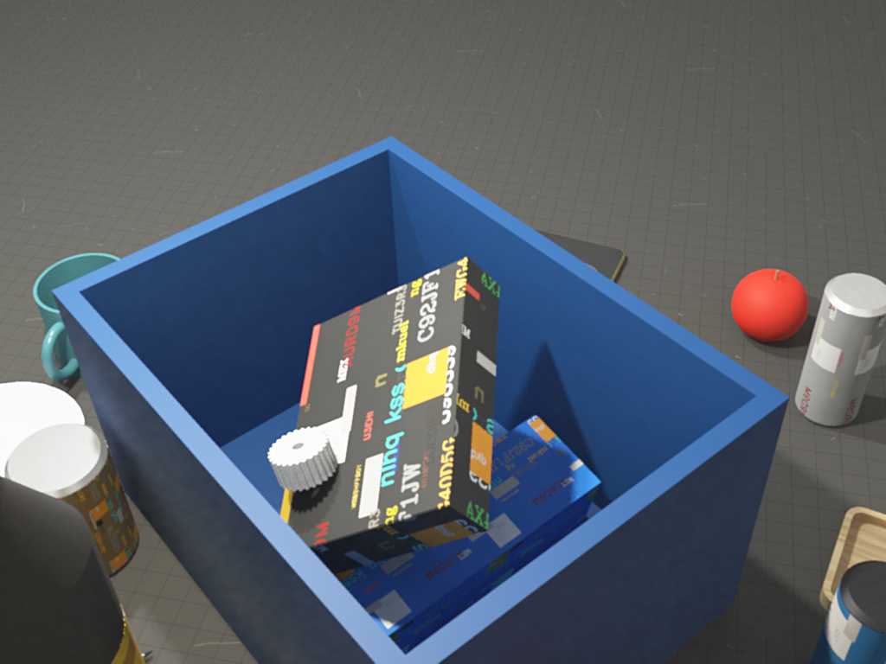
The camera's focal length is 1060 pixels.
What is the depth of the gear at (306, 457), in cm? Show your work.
Actual size ≈ 4.0 cm
Edge pixels: (274, 470), (332, 448)
Apparent size = √((332 − 274)² + (470 − 448)²) = 62 px
Distance = focal length × actual size / apparent size = 1060 × 4.0 / 62 = 68.4 cm
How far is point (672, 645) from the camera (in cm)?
75.3
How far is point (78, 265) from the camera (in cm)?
100.7
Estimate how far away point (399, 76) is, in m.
1.40
